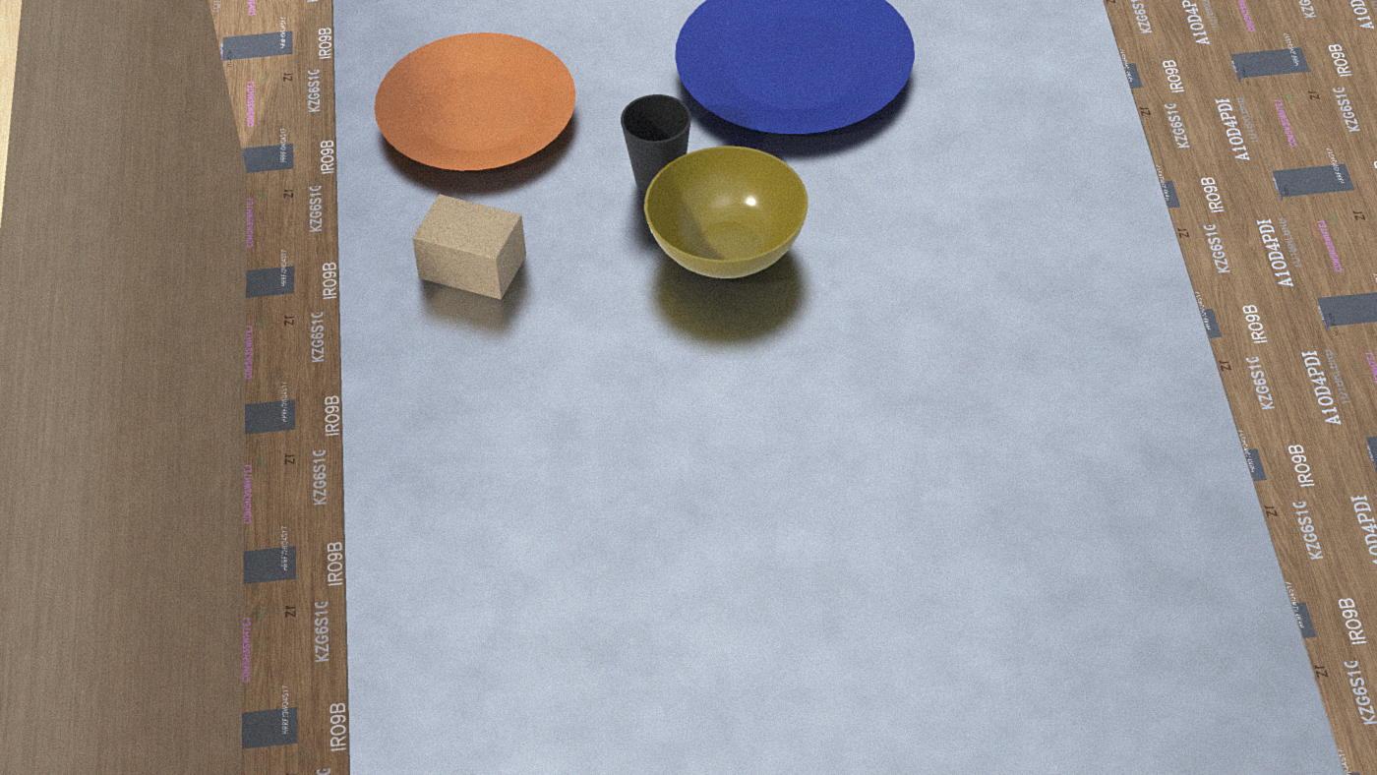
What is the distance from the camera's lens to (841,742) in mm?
2327

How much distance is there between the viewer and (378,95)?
2861 millimetres

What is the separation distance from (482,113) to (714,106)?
24.9 centimetres

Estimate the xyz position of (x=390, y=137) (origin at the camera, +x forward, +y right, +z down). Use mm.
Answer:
(2820, -314, -264)

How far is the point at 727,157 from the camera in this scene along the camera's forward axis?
2.735 metres

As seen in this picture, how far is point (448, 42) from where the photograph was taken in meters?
2.916

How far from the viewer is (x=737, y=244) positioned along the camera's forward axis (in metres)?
2.721

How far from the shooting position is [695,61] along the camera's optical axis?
289.0cm

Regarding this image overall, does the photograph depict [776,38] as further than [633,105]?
Yes

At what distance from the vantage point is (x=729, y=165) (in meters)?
2.739

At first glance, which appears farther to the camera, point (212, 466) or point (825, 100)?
point (212, 466)

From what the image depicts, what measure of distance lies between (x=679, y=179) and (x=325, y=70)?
139.7 centimetres

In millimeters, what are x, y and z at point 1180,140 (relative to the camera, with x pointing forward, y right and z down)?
(3833, 705, -354)

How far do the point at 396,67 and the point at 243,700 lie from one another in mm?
841

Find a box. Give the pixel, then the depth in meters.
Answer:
[469, 246], 2.654 meters

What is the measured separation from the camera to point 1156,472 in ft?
8.242

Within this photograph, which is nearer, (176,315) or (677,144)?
(677,144)

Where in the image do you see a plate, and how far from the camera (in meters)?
(475, 101), 2.874 meters

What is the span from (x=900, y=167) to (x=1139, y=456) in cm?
44.7
